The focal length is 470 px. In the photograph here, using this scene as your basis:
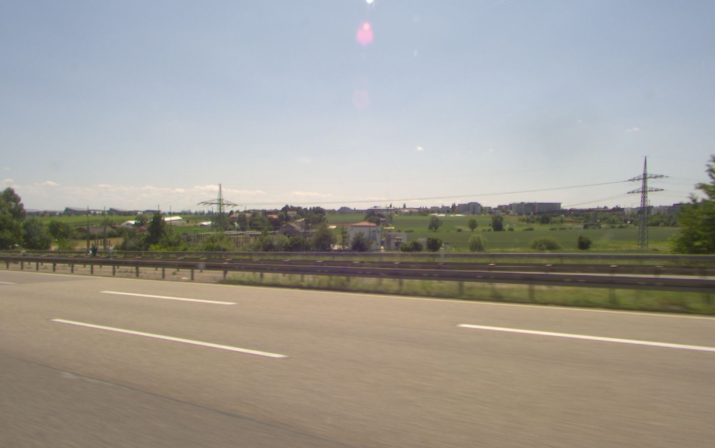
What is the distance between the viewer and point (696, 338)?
8057 mm

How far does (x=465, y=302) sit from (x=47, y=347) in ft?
31.3

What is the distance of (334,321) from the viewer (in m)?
9.36

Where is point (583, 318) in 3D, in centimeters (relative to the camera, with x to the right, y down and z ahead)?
(482, 194, 1020)

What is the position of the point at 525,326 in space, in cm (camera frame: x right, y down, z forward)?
(321, 189, 910)

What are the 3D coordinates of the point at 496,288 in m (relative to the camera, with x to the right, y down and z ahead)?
(4.30, 1.93, 14.76)

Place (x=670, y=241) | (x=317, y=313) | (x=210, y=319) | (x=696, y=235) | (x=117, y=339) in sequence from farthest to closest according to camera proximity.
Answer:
(x=670, y=241)
(x=696, y=235)
(x=317, y=313)
(x=210, y=319)
(x=117, y=339)

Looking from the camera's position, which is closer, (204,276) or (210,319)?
(210,319)

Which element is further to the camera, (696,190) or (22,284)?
(696,190)

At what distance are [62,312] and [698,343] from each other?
39.5 ft

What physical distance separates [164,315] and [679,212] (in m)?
29.0

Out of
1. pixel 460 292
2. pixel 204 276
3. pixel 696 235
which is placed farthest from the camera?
pixel 696 235

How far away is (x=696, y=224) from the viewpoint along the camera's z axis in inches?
1076

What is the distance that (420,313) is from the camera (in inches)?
422

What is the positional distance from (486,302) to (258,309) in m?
6.19

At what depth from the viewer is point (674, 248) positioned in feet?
99.3

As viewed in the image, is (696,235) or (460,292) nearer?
(460,292)

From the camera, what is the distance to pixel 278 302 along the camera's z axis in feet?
40.5

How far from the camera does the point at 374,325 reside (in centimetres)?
899

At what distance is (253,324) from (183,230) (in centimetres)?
4518

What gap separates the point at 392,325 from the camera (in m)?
8.99

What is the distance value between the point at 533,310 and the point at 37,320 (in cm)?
1062

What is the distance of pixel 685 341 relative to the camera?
25.3ft
